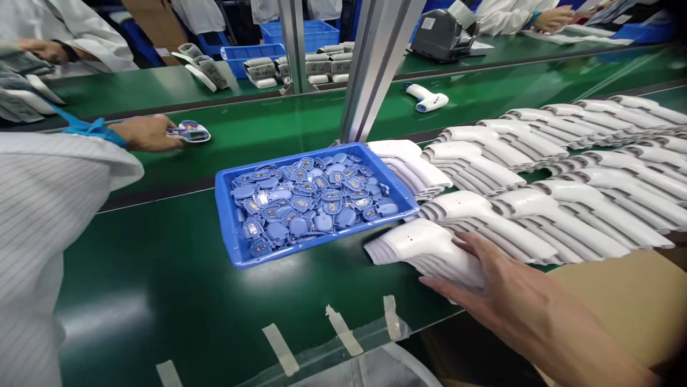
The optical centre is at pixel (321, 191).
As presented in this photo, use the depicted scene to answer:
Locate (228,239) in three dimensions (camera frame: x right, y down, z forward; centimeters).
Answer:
(-10.9, 7.5, 19.7)

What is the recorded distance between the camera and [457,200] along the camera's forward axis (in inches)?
9.14

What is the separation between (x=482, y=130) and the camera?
1.044 ft

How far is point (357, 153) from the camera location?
0.994 ft

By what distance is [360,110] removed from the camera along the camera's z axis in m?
0.237

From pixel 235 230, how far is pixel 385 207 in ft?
0.662

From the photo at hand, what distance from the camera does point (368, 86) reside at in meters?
0.202

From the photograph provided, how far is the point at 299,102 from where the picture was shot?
1.759ft

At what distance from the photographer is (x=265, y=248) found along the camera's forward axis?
0.692 feet

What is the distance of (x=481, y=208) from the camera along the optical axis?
0.750ft

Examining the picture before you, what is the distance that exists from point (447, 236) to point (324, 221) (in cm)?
16.1

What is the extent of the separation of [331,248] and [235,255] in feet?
0.749

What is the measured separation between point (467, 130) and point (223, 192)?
45.2 centimetres

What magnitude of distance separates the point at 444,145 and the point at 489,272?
253mm

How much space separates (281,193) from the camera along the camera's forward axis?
0.239 metres

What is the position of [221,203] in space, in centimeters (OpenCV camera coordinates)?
(-12.8, 2.2, 21.8)

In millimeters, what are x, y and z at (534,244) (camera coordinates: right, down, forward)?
(264, 88, 206)

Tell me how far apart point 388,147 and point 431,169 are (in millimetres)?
84
